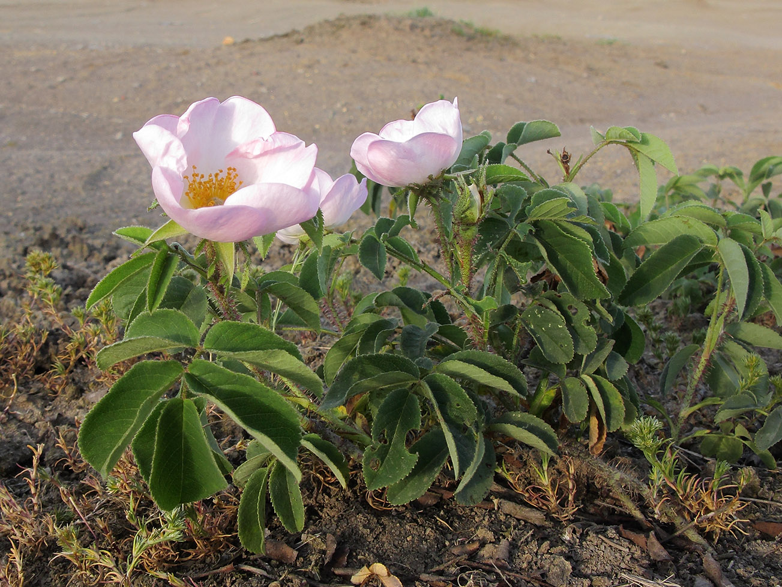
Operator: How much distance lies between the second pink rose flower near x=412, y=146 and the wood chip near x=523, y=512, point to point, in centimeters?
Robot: Around 17.0 centimeters.
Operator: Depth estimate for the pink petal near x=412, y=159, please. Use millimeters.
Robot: Around 349 millimeters.
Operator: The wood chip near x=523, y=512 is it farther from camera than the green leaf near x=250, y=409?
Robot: Yes.
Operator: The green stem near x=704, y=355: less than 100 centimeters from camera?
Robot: Yes.
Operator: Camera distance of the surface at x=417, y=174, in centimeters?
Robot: Around 35.7 centimeters.
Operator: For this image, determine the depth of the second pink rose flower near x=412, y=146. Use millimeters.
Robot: Around 345 millimeters.
